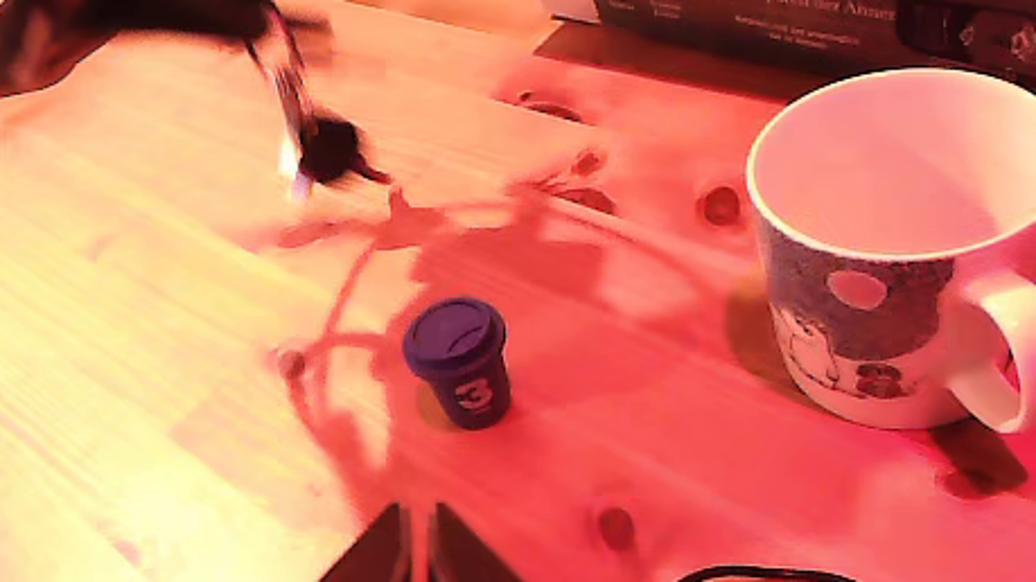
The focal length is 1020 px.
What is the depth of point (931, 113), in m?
0.318
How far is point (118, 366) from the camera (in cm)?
46.9
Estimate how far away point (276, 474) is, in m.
0.394
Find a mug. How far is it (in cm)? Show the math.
Position in the image: (906, 190)
Edge pixels: (911, 68), (911, 427)
Apparent size = 427 - 68 = 359 px
True size ≈ 11.1 cm
Distance from the camera = focal length × true size / apparent size = 1020 × 11.1 / 359 = 31.5 cm
